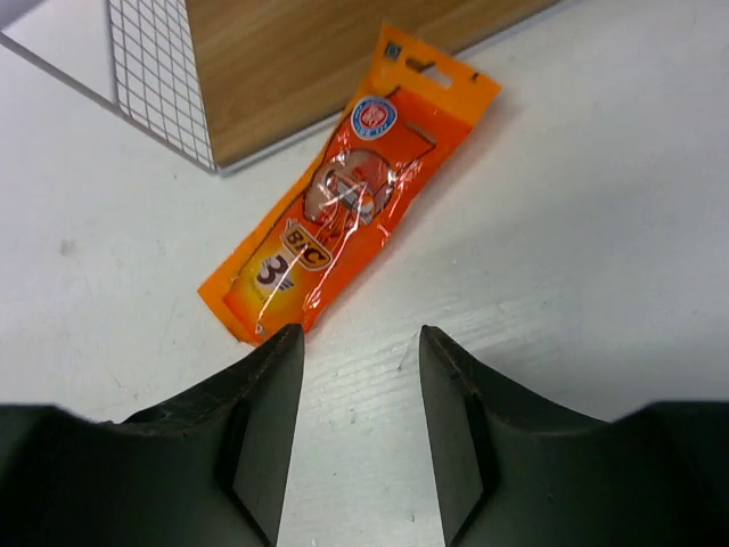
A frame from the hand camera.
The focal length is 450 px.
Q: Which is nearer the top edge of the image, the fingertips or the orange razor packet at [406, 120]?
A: the orange razor packet at [406, 120]
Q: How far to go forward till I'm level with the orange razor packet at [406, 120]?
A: 12.4 cm
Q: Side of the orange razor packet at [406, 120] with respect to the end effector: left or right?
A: right
